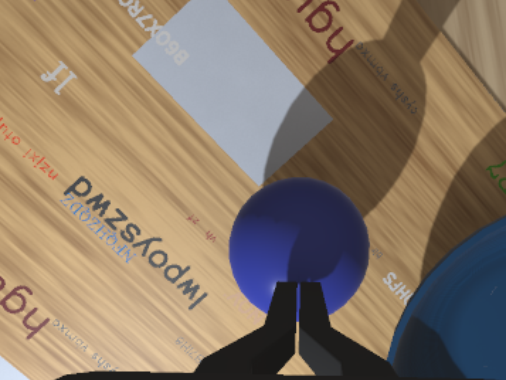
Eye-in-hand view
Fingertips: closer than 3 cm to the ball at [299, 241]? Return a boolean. True
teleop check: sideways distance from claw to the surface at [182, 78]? Left by 5.2 cm
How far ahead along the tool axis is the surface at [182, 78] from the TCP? 5.9 cm
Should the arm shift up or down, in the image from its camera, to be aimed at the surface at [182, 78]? Up
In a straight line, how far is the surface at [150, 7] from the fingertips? 13.2 cm
